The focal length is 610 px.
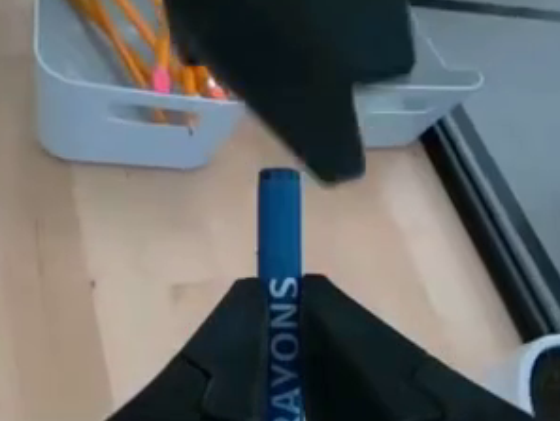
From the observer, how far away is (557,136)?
85.62 inches

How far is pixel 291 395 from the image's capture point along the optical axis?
0.10 m

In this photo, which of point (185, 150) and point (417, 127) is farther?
point (417, 127)

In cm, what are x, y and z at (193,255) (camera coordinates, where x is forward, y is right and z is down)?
(38.7, -5.6, 2.9)

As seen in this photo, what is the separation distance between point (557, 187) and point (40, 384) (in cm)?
198.6

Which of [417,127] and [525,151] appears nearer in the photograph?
[417,127]

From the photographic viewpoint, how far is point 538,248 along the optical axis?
1.83 metres

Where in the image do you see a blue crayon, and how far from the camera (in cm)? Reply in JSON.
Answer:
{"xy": [280, 233], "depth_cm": 10.5}

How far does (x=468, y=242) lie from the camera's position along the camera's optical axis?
49.4 cm

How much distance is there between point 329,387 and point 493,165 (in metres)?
1.99

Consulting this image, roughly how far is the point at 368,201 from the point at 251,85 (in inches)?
12.97

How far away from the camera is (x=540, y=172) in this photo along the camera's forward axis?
202.9 cm

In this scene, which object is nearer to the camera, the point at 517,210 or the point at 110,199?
the point at 110,199

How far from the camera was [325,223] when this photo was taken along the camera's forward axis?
44.6 cm

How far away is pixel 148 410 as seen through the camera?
0.06m

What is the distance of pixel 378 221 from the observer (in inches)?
18.41

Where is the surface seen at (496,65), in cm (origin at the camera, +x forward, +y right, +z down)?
(226.7, 77.1, -52.4)
